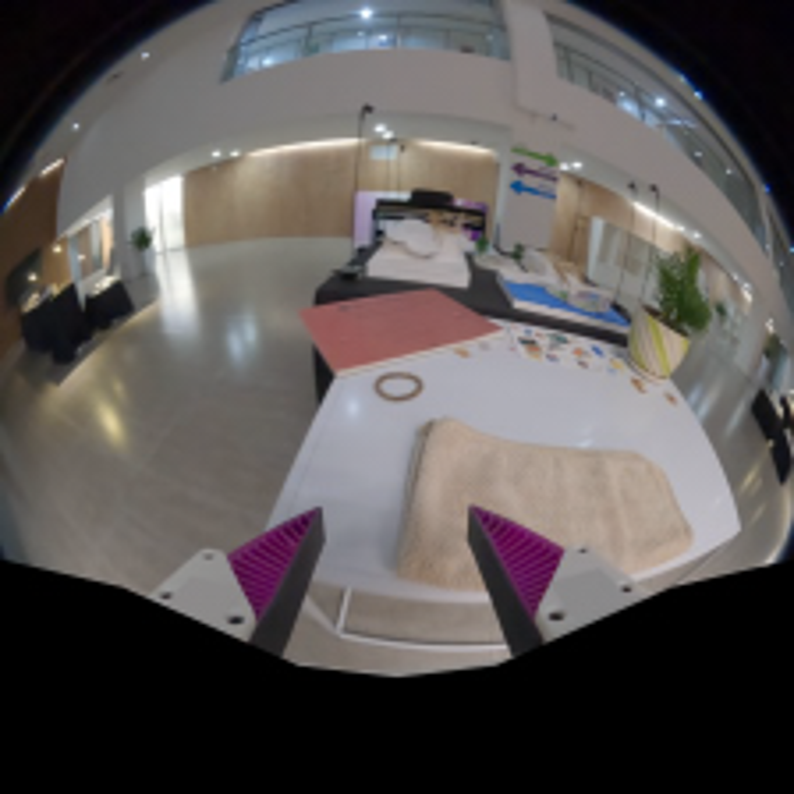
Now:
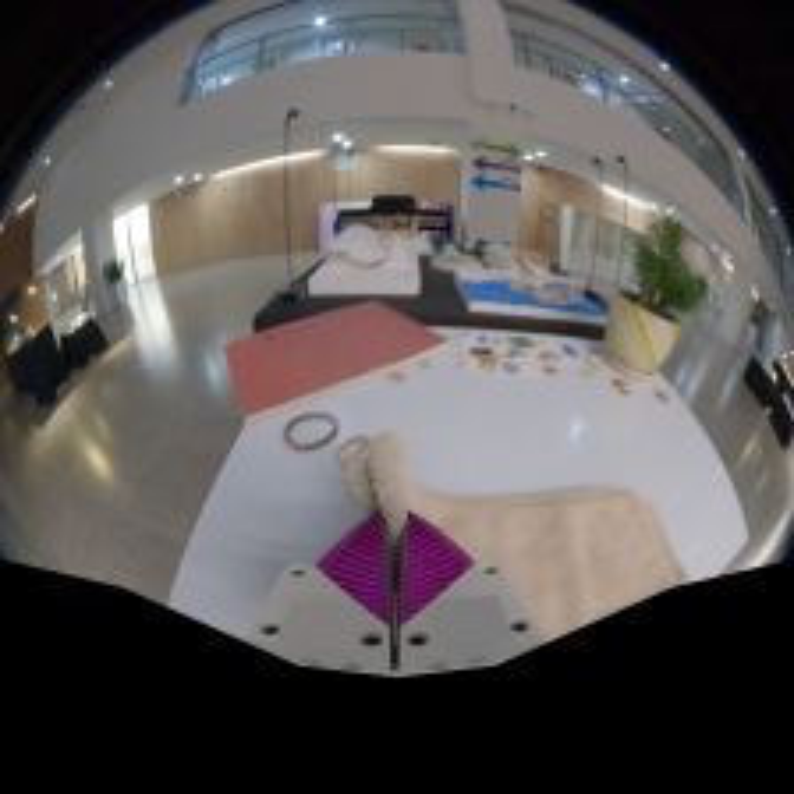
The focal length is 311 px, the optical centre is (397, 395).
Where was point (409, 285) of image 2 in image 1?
[459, 278]
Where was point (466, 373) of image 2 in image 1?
[517, 357]
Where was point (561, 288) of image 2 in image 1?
[592, 298]
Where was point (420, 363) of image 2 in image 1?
[480, 344]
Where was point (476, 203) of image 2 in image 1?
[512, 207]
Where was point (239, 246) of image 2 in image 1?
[271, 225]
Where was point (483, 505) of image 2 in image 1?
[542, 450]
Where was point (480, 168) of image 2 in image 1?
[518, 173]
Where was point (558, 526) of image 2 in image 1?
[595, 471]
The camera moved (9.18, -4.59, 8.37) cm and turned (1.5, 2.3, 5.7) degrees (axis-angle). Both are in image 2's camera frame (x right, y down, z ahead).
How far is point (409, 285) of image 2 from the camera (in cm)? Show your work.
Match in image 1: (459, 278)
Lens distortion: too large to triangulate
Estimated depth ≈ 88.3 cm
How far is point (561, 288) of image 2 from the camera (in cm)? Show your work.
Match in image 1: (592, 298)
Lens distortion: too large to triangulate
Estimated depth ≈ 77.8 cm
